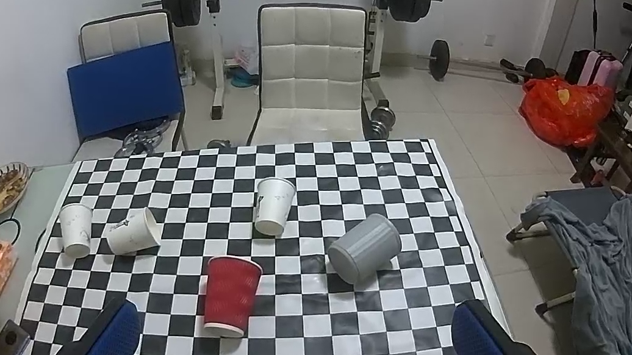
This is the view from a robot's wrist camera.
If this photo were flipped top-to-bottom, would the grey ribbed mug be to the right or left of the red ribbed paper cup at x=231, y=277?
right
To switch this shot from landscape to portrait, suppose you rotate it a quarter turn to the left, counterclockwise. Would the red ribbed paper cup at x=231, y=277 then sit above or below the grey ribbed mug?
below
